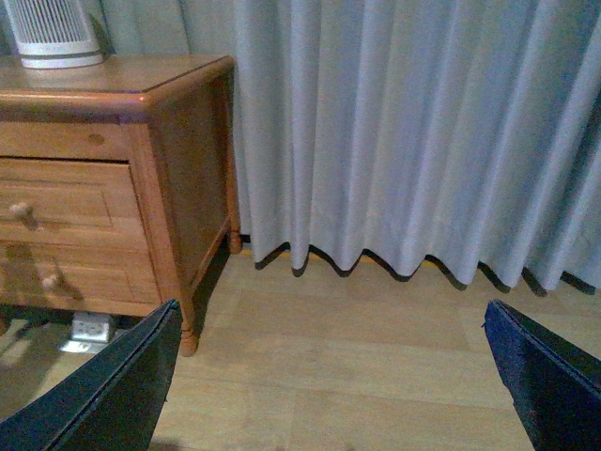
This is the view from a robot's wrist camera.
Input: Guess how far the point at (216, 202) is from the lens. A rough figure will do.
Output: The camera is 0.78 m from the point at (216, 202).
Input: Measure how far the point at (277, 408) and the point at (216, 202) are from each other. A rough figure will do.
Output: approx 0.41 m
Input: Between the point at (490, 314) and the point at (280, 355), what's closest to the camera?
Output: Going with the point at (490, 314).
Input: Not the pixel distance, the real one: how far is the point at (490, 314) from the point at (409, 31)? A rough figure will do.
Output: Close to 0.71 m.
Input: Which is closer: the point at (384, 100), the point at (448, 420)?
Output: The point at (448, 420), I think.
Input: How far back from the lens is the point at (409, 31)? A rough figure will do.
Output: Maybe 0.68 m.
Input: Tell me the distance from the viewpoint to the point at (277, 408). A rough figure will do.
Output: Approximately 0.65 m.
